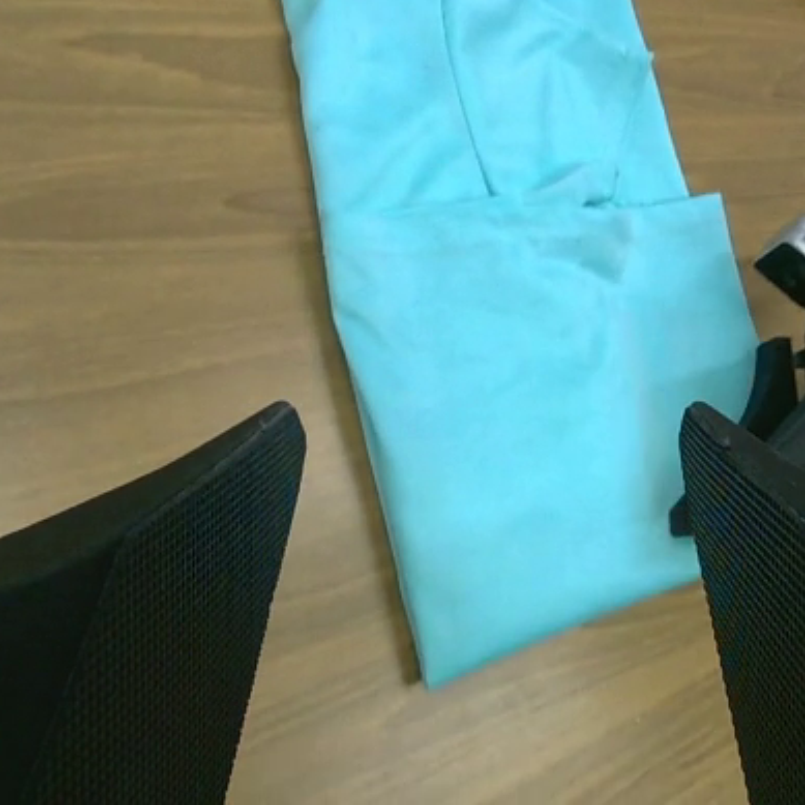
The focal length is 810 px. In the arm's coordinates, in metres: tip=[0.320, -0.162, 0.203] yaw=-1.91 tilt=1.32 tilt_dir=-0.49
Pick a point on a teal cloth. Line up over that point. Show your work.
Teal cloth: at (541, 303)
Spot straight below the gripper: (249, 542)
Gap right in the image ≈ 0.119 m
Gap up in the image ≈ 0.118 m
Image right, in the arm's axes = (cos(yaw), sin(yaw)) = (cos(-1.91), sin(-1.91)) = (-0.333, -0.943)
Image up, in the arm's axes = (-sin(yaw), cos(yaw)) = (0.943, -0.333)
Move = gap right · image right + gap up · image up = 0.119 · (-0.333, -0.943) + 0.118 · (0.943, -0.333) = (0.072, -0.152) m
Target = tip + move = (0.320, -0.162) + (0.072, -0.152) = (0.392, -0.314) m
Distance to move = √(0.072² + (-0.152)²) = 0.168 m
Lined up already (within 0.02 m)? 0.168 ≥ 0.02, so no
